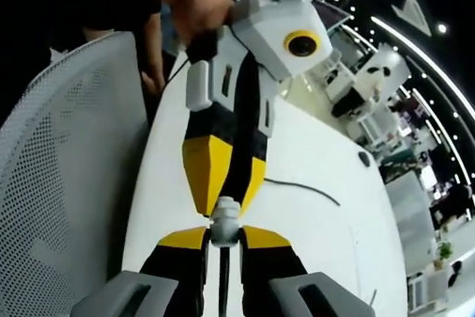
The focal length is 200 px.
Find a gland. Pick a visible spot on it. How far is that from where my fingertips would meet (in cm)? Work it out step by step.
Where the fingertips would meet: at (222, 222), depth: about 12.5 cm
Gland: at (226, 219), depth: about 11.3 cm
Forward = object depth - fingertip depth = 11.3 - 12.5 = -1.2 cm
Right of the fingertips: about 0.2 cm
Down from the fingertips: about -0.8 cm
Distance = sqrt(forward^2 + right^2 + down^2) = sqrt((-1.2)^2 + 0.2^2 + (-0.8)^2) = 1.5 cm
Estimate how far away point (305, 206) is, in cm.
40.8
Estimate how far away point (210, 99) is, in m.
0.12
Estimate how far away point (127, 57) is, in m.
0.26
